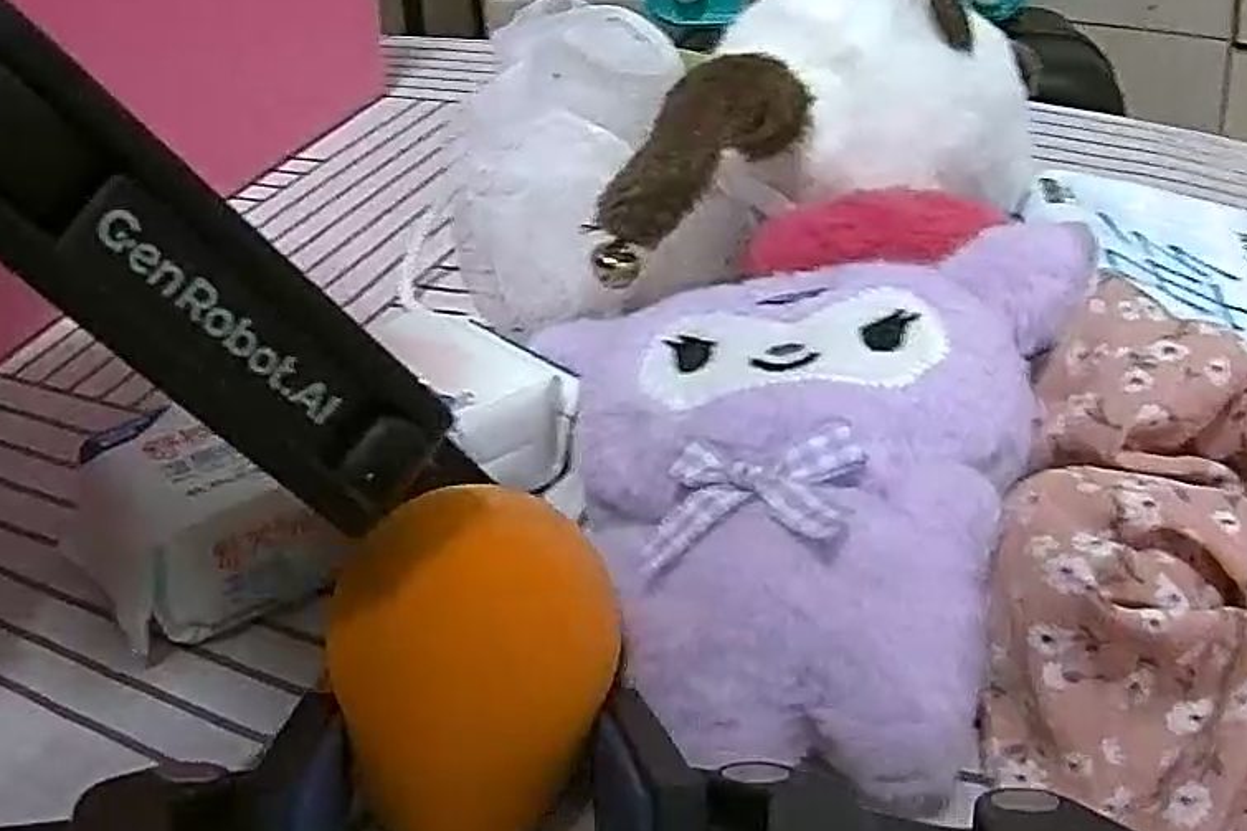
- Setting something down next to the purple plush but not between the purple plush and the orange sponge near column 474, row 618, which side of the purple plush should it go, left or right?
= right
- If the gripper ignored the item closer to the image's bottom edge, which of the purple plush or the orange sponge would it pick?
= the purple plush
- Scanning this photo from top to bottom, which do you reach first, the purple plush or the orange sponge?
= the purple plush
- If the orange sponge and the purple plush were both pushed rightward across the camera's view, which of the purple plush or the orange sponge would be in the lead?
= the purple plush
